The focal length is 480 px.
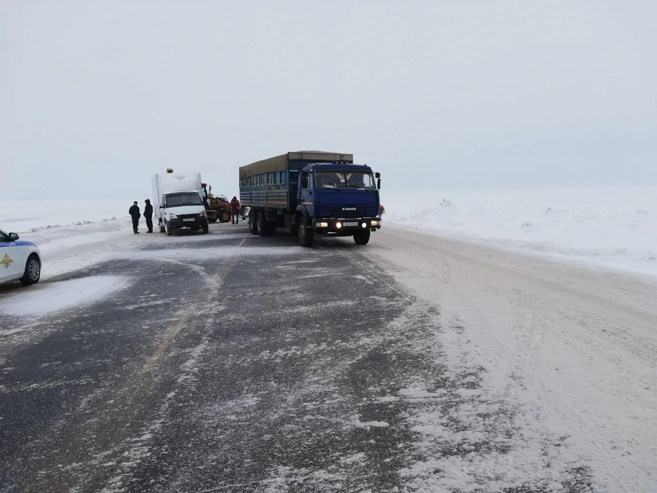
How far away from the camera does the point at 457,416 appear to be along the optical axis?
363 cm

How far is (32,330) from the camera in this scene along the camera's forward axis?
6418 millimetres

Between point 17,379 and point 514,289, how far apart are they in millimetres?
7414

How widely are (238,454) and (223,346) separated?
8.04 feet

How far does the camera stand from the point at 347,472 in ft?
9.61

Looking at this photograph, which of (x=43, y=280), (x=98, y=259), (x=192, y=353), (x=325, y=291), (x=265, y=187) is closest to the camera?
(x=192, y=353)

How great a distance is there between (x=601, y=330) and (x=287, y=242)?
1324 cm

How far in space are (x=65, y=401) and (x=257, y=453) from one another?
1.95 meters

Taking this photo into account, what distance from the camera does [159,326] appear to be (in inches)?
252

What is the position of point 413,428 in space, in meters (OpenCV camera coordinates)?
(0.61, 1.30, 3.45)

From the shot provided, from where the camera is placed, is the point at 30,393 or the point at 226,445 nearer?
the point at 226,445

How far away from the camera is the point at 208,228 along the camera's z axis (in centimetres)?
2667

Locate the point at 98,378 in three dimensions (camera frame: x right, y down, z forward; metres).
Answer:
(-2.16, 1.24, 4.56)

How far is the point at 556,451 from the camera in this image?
3127mm

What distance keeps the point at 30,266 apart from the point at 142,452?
8573 mm

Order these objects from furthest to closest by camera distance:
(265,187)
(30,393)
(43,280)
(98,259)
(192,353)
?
(265,187)
(98,259)
(43,280)
(192,353)
(30,393)

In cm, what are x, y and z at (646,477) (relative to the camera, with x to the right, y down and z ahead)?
(187, 135, 284)

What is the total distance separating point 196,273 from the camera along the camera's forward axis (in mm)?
11086

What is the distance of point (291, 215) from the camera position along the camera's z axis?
17641 millimetres

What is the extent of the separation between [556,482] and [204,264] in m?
10.9

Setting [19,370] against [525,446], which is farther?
[19,370]

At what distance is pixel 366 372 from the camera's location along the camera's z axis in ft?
15.0

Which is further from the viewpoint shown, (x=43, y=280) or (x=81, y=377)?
(x=43, y=280)
